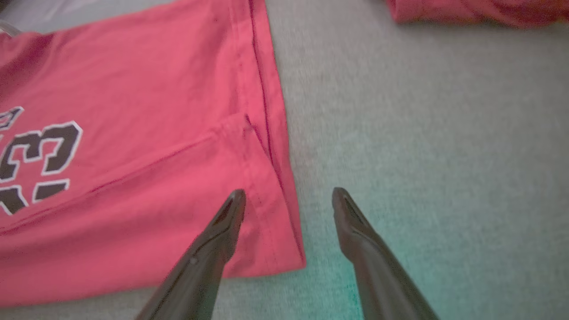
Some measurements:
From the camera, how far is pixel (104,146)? 0.148 m.
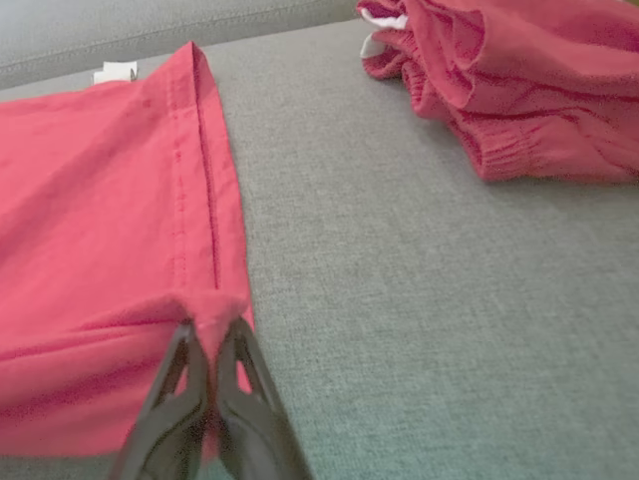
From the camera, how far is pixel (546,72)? 0.205 m.
